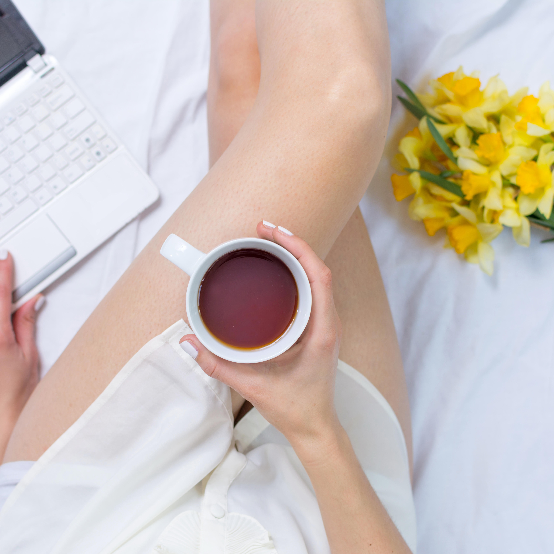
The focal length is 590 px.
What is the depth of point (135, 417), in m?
0.486
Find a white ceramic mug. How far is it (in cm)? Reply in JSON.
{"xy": [201, 267], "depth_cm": 39.6}
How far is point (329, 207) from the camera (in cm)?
46.4
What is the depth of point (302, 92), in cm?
45.8
